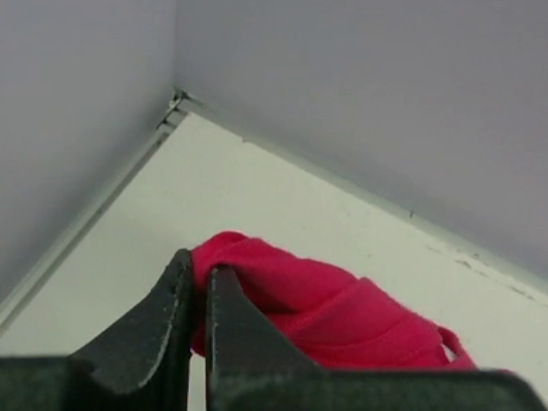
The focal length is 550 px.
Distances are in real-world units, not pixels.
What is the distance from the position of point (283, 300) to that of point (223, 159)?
0.614 m

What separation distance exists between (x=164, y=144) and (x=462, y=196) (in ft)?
1.301

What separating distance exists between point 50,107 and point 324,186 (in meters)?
0.373

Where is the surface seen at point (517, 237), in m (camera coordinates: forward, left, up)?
(0.718, -0.306, -0.040)

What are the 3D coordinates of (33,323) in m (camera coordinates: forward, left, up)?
(0.584, 0.265, -0.130)

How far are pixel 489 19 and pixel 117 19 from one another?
375 millimetres

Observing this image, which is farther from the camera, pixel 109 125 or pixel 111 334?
pixel 109 125

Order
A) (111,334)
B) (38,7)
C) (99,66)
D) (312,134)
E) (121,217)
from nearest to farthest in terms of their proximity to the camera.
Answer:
(111,334) → (38,7) → (99,66) → (121,217) → (312,134)

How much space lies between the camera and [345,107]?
0.694 meters

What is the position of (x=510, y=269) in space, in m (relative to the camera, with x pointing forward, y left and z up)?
(0.738, -0.306, -0.083)

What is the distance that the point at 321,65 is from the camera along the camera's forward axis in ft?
2.172

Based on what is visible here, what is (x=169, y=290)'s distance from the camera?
11.7 cm

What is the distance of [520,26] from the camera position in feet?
1.736

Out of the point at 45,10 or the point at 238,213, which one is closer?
the point at 45,10

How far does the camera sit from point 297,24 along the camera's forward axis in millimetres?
637

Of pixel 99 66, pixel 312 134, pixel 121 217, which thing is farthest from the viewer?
pixel 312 134

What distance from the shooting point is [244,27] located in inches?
26.57

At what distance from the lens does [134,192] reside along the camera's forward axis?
0.697 metres

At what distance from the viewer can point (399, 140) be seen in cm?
69.2

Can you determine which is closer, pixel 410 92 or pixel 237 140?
pixel 410 92

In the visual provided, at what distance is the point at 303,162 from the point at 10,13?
44.3 cm

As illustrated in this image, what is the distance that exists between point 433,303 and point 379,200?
157mm

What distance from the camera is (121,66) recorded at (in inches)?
25.02
